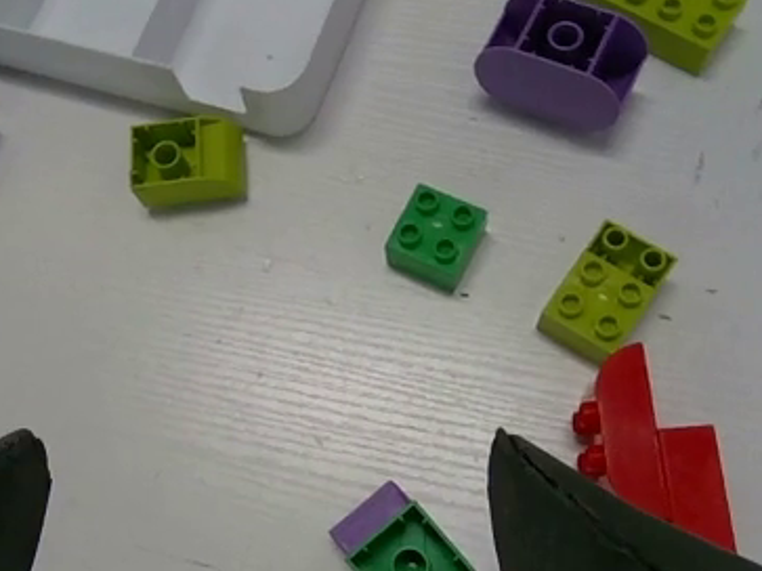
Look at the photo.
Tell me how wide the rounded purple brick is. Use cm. 6.1
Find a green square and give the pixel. (437, 236)
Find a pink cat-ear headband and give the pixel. can't see any pink cat-ear headband
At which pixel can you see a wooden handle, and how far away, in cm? no wooden handle in view
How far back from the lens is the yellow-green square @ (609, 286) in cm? 31.7
